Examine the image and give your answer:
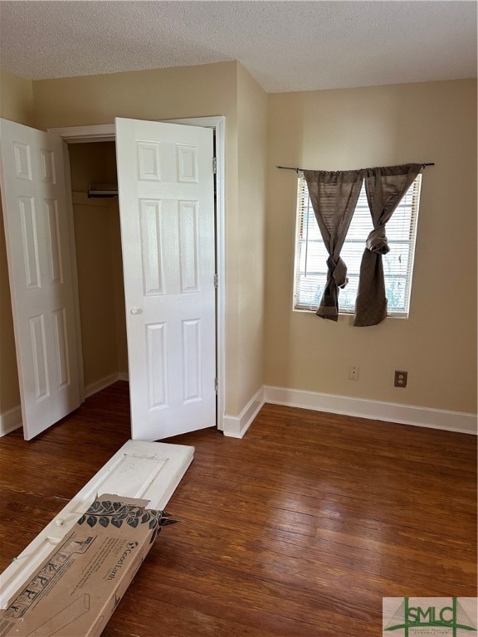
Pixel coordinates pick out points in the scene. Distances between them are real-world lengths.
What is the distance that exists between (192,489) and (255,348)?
1.26 metres

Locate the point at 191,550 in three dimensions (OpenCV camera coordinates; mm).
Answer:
(-227, 1104, 1961)

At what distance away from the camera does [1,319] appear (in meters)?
2.95

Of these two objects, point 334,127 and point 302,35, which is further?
point 334,127

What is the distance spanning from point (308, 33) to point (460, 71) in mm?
1179

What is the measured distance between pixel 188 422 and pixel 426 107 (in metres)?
2.80

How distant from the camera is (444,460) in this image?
9.00 ft

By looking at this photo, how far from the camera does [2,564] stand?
6.04ft

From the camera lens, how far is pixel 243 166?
2.78 metres

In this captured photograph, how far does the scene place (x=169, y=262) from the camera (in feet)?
8.95

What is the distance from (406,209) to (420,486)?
6.24ft

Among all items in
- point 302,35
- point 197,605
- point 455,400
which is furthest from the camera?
point 455,400

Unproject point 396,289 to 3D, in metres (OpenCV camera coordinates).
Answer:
(1.21, -0.23, 3.17)

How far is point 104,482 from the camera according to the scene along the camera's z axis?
7.71 feet

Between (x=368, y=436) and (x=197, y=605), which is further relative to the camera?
(x=368, y=436)

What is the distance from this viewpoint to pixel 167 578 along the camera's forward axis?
1.81 metres

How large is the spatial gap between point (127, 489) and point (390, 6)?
275 centimetres

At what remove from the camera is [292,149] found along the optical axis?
3215 mm

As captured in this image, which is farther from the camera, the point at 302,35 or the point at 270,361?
the point at 270,361

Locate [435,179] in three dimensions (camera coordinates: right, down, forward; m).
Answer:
(1.40, -0.99, 2.94)

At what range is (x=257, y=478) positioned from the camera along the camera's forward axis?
2520mm

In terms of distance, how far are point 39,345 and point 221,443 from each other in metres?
1.48

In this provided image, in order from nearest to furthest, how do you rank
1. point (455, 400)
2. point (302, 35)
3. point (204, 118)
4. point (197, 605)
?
point (197, 605) < point (302, 35) < point (204, 118) < point (455, 400)
